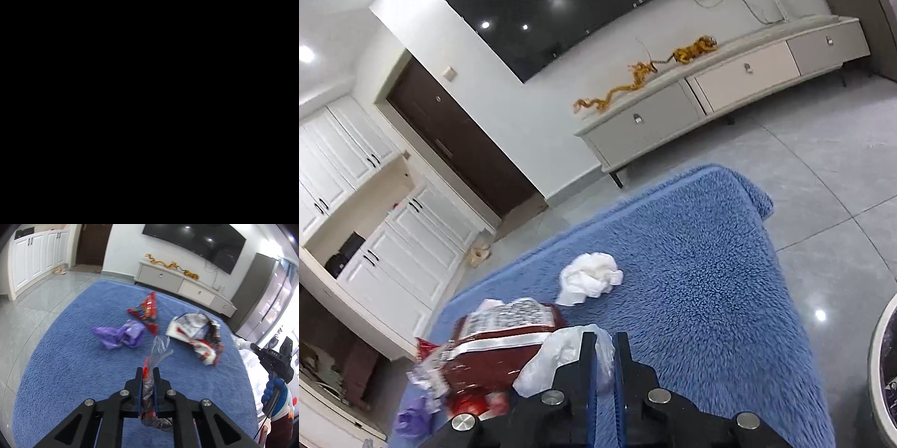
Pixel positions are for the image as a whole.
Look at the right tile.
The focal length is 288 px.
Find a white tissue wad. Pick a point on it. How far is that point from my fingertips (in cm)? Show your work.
Where the fingertips would meet: at (606, 346), depth ≈ 12.9 cm
White tissue wad: at (592, 278), depth ≈ 25.8 cm
Forward = object depth - fingertip depth = 25.8 - 12.9 = 12.9 cm
Right of the fingertips ≈ -1.1 cm
Down from the fingertips ≈ -2.6 cm
Distance = √(forward² + right² + down²) = √(12.9² + (-1.1)² + (-2.6)²) = 13.2 cm
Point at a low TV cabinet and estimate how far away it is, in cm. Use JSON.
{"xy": [725, 81], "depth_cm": 110.5}
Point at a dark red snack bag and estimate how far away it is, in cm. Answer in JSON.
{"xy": [500, 344], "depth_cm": 21.9}
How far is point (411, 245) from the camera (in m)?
2.108
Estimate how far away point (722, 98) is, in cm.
116.8
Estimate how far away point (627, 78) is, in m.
1.365
